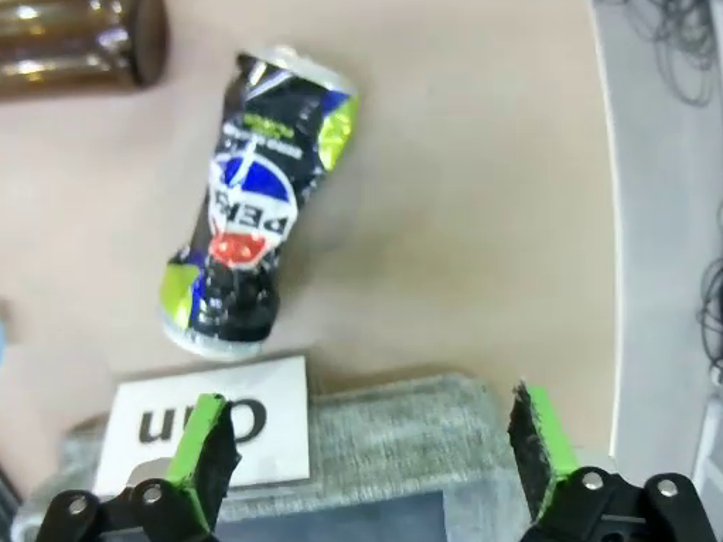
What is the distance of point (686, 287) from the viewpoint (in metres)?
1.225

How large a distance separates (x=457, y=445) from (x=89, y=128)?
239mm

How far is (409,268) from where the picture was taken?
10.46 inches

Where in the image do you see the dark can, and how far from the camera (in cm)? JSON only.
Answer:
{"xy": [252, 225], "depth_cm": 21.3}

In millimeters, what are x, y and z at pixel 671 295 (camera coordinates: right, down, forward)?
(840, 60, 1229)

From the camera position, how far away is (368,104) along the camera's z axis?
0.791 feet

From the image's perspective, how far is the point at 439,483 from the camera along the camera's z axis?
0.679 feet

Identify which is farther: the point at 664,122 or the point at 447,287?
the point at 664,122

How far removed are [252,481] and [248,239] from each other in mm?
107

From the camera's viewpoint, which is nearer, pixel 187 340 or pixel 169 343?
pixel 187 340

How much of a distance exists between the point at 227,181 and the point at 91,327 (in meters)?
0.134

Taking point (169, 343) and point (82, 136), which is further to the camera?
point (169, 343)

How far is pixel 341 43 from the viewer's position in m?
0.232

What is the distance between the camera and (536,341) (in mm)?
283

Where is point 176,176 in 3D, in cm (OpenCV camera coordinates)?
(-9.3, -4.8, 24.5)

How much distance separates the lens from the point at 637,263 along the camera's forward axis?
1199 millimetres

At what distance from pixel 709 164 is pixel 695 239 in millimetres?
206

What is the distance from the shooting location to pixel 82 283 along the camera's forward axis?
257mm
